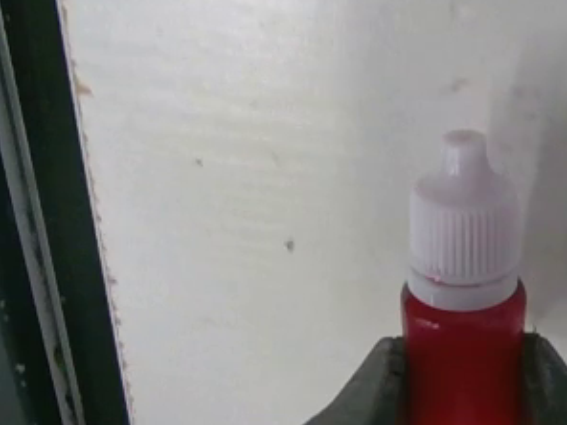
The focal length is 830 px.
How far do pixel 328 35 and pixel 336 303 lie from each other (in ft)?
0.191

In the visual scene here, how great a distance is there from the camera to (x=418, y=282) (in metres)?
0.125

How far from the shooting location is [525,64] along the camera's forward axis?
13.1 cm

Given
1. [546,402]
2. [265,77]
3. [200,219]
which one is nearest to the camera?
[546,402]

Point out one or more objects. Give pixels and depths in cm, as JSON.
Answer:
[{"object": "small red bottle", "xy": [464, 374], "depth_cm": 12.9}]

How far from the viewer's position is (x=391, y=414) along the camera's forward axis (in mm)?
108

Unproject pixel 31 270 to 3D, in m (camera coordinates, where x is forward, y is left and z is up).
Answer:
(0.201, 0.054, -0.013)

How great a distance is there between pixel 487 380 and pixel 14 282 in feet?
0.392

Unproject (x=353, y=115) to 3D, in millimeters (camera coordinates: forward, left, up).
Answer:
(148, -13, 17)

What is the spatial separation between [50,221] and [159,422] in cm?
5.8

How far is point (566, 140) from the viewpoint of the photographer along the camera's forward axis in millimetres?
136

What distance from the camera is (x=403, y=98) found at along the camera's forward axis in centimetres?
14.3

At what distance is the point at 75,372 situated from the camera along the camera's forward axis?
0.708ft

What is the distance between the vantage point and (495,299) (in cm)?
12.2

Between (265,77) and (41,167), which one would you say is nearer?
(265,77)

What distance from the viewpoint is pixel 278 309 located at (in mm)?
180

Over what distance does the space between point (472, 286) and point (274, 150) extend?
52 millimetres

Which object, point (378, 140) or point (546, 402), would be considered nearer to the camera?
point (546, 402)
